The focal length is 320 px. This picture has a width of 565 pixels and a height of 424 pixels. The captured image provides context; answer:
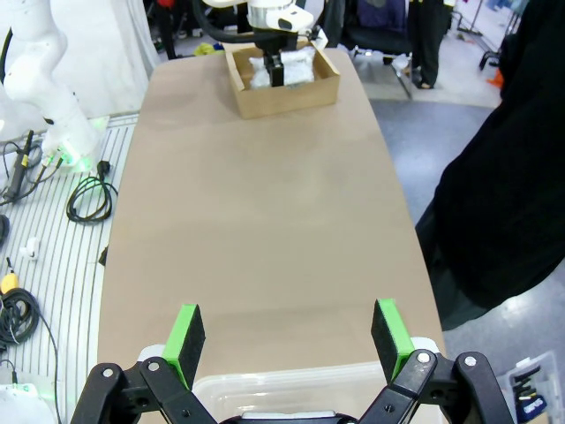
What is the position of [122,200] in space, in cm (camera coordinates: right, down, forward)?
(-33.8, -3.9, 61.9)

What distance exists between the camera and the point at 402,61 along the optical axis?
2447 millimetres

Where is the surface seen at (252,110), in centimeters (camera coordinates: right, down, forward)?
(-7.1, -25.1, 72.1)

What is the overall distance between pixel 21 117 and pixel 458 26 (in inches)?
173.97

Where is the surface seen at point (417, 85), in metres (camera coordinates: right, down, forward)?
(1.056, -1.054, 2.246)

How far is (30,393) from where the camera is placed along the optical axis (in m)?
0.48

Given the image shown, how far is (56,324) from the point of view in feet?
1.98

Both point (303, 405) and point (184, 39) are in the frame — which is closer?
point (303, 405)

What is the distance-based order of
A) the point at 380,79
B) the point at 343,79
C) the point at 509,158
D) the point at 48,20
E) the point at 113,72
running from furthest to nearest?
the point at 380,79 > the point at 113,72 > the point at 343,79 > the point at 48,20 > the point at 509,158

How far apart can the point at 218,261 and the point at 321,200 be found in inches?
9.01

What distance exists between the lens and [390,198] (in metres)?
0.62

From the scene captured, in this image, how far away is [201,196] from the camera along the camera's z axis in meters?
0.62

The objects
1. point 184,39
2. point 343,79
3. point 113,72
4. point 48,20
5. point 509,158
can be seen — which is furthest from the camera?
point 184,39

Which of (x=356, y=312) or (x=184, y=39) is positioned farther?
(x=184, y=39)

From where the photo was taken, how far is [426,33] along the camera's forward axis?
1850 millimetres

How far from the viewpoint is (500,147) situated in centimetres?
47.5

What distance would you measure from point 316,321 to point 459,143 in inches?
78.57

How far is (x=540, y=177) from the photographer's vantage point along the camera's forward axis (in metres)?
0.39

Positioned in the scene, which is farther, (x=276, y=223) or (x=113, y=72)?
(x=113, y=72)

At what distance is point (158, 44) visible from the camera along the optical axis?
2370 millimetres

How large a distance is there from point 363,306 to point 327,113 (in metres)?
0.47

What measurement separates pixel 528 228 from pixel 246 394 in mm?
536

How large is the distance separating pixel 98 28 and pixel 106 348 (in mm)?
1746
